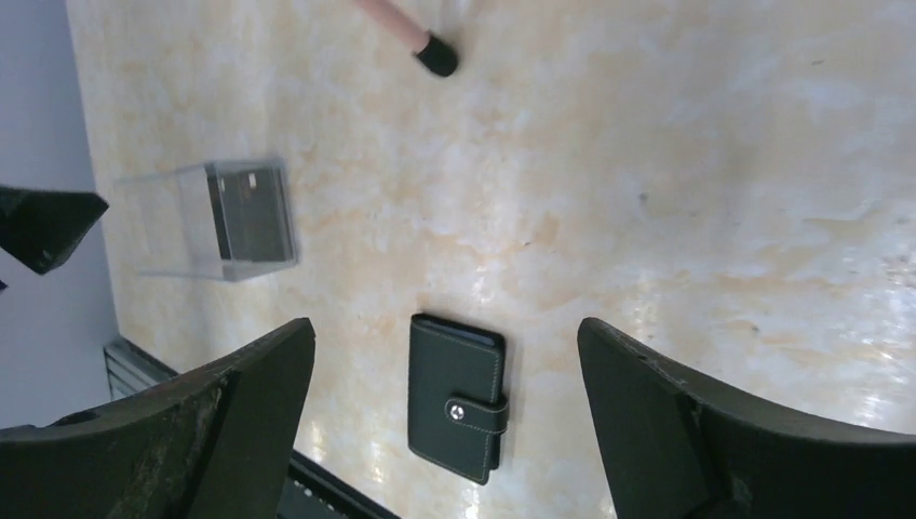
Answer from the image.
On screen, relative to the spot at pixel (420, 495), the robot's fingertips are higher.
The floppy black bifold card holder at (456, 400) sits 18.3 centimetres from the gripper's fingertips.
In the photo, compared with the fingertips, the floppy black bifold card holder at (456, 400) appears lower.
